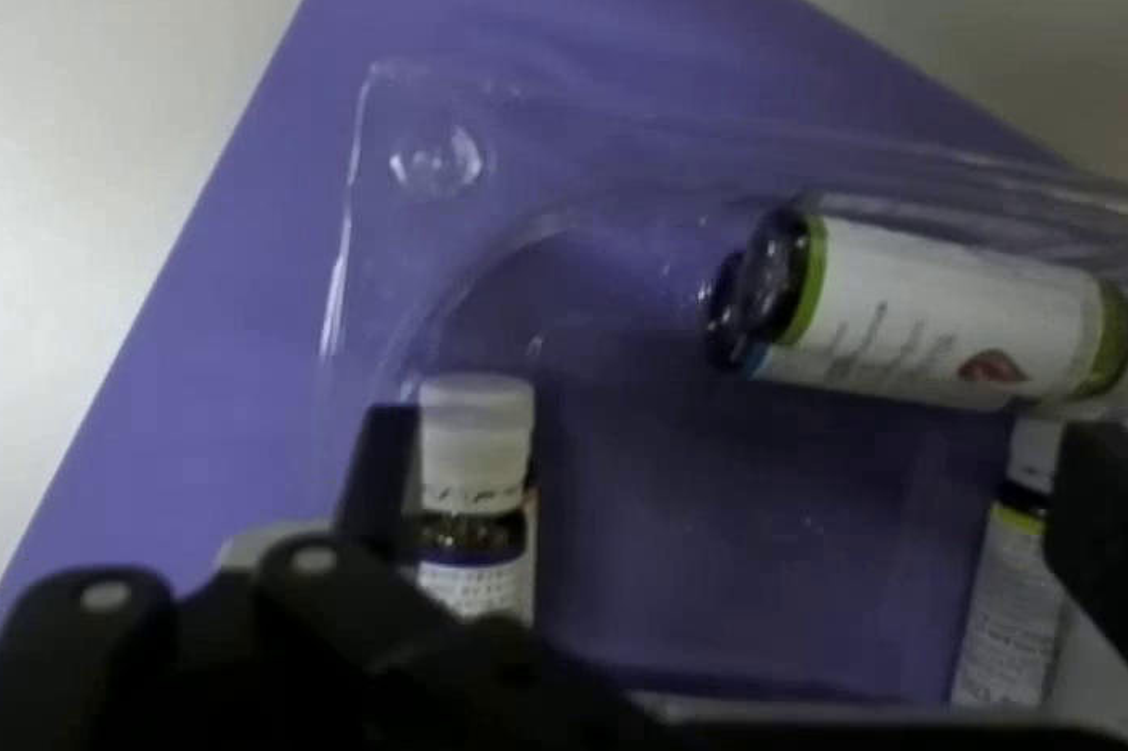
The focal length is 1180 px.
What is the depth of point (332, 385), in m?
0.234
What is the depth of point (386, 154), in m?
0.228
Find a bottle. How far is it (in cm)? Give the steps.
Pixel: (875, 311)
Opposite edges: (940, 404), (974, 249)
Span in the image = √((974 − 940)² + (404 − 249)²) = 159 px
Actual span ≈ 2.9 cm
Depth = focal length × actual span ÷ span in the image = 1180 × 2.9 ÷ 159 = 21.5 cm
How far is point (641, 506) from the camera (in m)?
0.246
